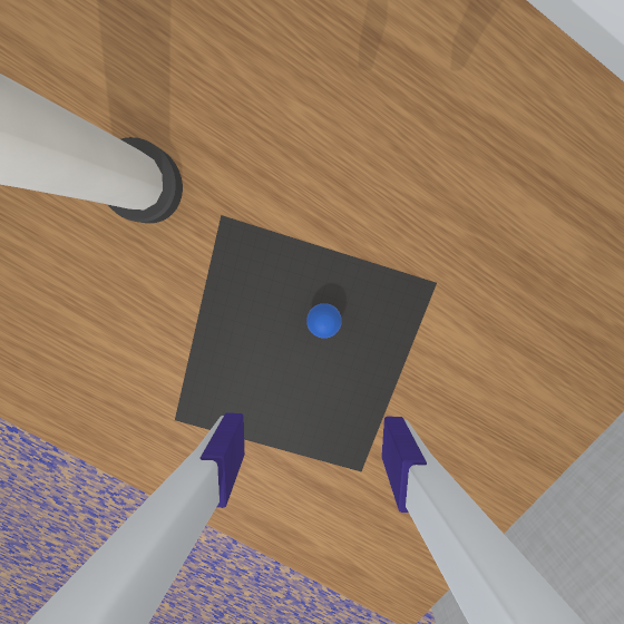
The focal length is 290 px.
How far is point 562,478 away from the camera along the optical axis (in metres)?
0.495

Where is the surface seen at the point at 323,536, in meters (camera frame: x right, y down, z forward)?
(0.018, 0.351, 0.450)

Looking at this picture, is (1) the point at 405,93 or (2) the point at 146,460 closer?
(1) the point at 405,93

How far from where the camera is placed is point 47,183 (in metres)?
0.200

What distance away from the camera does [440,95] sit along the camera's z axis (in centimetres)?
32.0

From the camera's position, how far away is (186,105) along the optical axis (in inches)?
12.84

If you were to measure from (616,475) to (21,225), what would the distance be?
899 mm

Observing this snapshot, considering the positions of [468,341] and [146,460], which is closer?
[468,341]

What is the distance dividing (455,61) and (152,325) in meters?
0.474

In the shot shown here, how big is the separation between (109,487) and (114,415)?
1.434 metres

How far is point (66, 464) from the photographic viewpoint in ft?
4.583

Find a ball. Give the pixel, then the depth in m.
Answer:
[323, 320], 0.333 m

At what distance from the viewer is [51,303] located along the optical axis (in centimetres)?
37.7

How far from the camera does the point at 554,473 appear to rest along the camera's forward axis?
420 mm

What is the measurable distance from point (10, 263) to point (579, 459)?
2.961 ft

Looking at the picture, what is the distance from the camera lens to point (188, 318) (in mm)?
379

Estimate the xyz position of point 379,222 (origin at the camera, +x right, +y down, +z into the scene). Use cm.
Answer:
(8.2, -10.9, 35.0)

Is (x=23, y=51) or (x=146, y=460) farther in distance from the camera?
(x=146, y=460)
